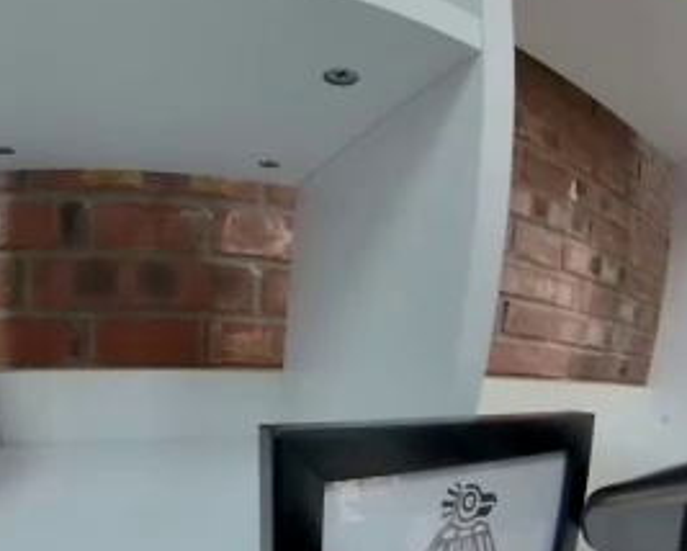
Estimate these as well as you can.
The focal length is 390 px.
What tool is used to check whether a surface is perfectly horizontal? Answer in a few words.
A spirit level.
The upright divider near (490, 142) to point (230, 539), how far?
Approx. 8.8 inches.
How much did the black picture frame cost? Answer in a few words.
Can't tell from the photo.
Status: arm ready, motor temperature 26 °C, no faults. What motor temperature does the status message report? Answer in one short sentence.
The motor temperature is reported as 26 °C.
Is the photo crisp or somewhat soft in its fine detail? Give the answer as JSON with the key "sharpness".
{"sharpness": "somewhat soft"}
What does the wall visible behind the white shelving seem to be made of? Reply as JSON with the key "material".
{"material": "brick"}
